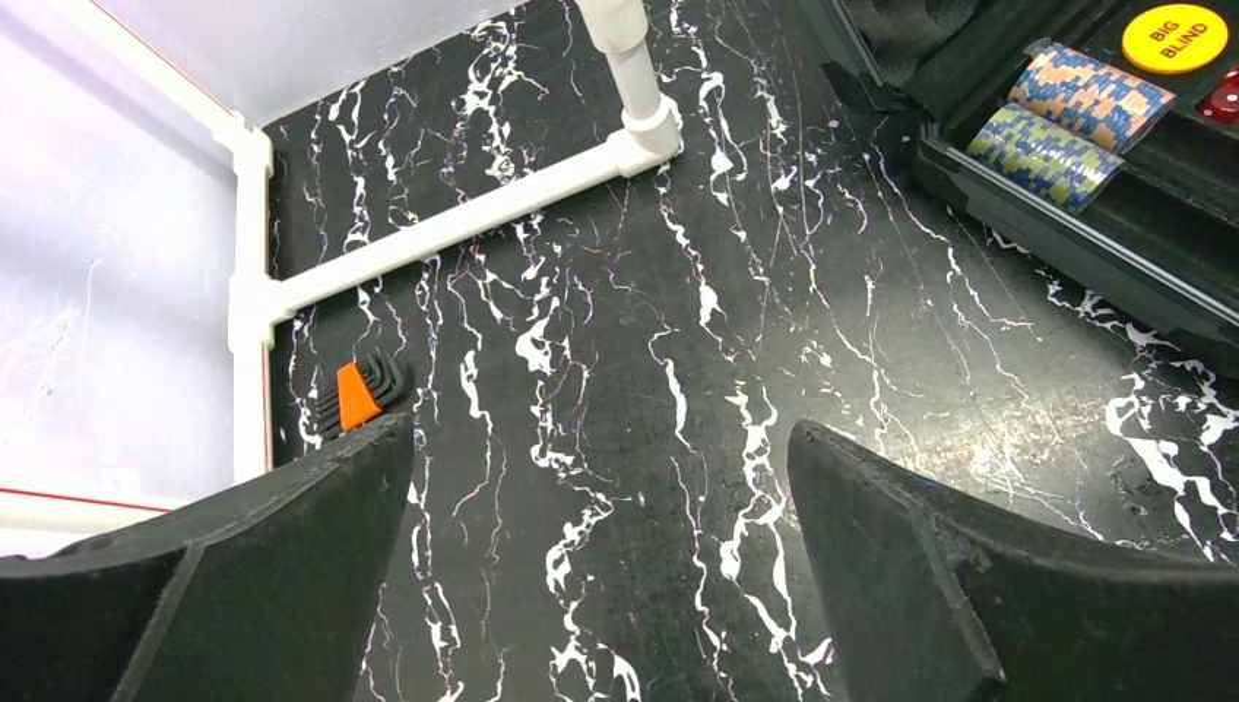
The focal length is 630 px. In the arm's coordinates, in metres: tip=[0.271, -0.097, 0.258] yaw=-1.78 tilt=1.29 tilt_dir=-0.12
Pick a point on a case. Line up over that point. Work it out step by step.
Case: pixel (927, 57)
Where the gripper would land: (731, 542)
Gap right in the picture ≈ 0.142 m
Gap up in the picture ≈ 0.258 m
Picture right, in the arm's axes = (cos(yaw), sin(yaw)) = (cos(-1.78), sin(-1.78)) = (-0.208, -0.978)
Picture up, in the arm's axes = (-sin(yaw), cos(yaw)) = (0.978, -0.208)
Move = gap right · picture right + gap up · picture up = 0.142 · (-0.208, -0.978) + 0.258 · (0.978, -0.208) = (0.223, -0.193) m
Goal = tip + move = (0.271, -0.097) + (0.223, -0.193) = (0.494, -0.290) m
Length of the move = √(0.223² + (-0.193)²) = 0.295 m
Already lined up (within 0.02 m)? 0.295 ≥ 0.02, so no
